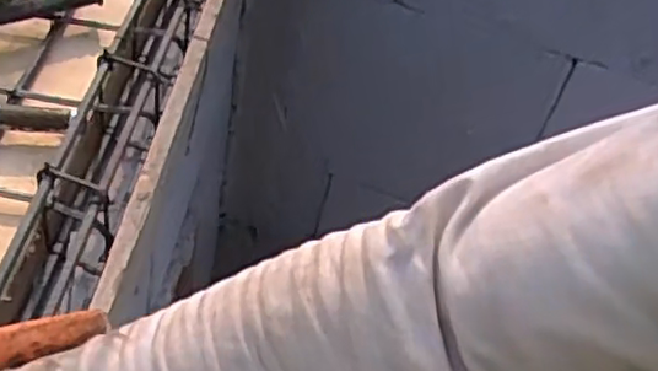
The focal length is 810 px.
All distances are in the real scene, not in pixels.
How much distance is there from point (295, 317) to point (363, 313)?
2.7cm

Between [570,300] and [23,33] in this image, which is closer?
[570,300]

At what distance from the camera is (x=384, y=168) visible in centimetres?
157.3

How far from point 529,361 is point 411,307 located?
0.140 ft

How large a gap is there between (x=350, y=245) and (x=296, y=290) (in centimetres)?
2.8

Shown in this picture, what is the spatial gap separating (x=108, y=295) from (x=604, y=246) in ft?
1.380

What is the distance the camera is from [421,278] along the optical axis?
0.304 meters

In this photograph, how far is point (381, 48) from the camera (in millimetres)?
1397

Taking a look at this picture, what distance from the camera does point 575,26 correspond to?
1.298 meters

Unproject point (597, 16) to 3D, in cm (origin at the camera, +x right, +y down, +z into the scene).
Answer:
(39.7, -25.7, 128.2)

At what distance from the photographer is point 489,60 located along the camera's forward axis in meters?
1.359

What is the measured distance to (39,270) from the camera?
725mm

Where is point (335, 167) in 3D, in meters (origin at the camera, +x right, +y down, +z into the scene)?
(0.008, -0.036, 1.593)

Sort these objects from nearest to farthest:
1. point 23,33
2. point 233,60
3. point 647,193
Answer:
point 647,193
point 23,33
point 233,60

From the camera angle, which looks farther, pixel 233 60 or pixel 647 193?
pixel 233 60

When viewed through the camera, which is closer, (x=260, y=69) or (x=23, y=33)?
(x=23, y=33)

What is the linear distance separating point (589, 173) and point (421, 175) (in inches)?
50.57

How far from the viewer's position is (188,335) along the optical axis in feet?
1.086

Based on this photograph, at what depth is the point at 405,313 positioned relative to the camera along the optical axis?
30.7 centimetres

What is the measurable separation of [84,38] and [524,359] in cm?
75.6

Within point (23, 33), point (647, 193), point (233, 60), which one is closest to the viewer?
point (647, 193)

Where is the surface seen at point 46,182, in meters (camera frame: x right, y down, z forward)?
(-0.244, -0.002, 0.670)

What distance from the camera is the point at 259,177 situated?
1661mm
